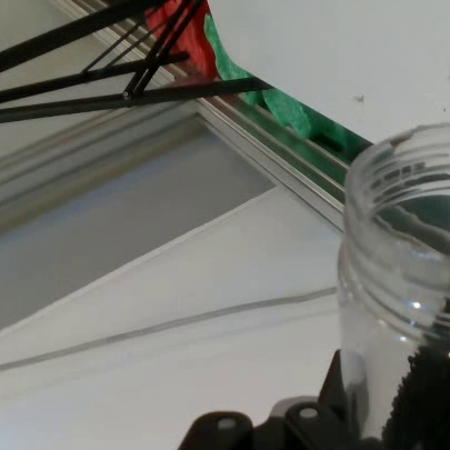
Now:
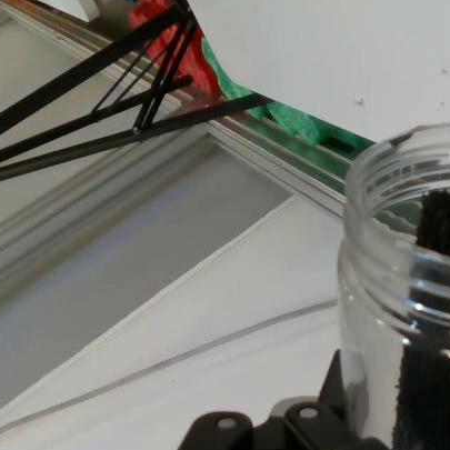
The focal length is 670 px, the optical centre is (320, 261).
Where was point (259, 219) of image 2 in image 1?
[238, 205]
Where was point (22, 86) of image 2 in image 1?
[12, 38]
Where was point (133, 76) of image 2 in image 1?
[128, 44]
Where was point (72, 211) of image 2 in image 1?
[47, 170]
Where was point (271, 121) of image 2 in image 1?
[264, 109]
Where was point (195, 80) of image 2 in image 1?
[191, 57]
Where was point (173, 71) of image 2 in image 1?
[171, 45]
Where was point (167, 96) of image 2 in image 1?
[160, 69]
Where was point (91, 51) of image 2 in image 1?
[86, 12]
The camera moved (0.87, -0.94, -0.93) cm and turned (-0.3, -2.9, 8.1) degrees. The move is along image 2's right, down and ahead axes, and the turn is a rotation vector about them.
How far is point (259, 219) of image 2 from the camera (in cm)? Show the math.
Same point in image 1: (238, 205)
Lens distortion: small
Without the rotation = (238, 205) rotated by (0.3, 2.9, -8.1) degrees = (265, 211)
Shift in y = 211 − 219 = -8 px, too small to triangulate
Depth by eye ≈ 92.7 cm
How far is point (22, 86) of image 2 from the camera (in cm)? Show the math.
Same point in image 1: (12, 38)
Lens distortion: small
Without the rotation = (12, 38) rotated by (0.3, 2.9, -8.1) degrees = (24, 82)
Shift in y = 82 − 86 = -4 px, too small to triangulate
Depth by eye ≈ 163.1 cm
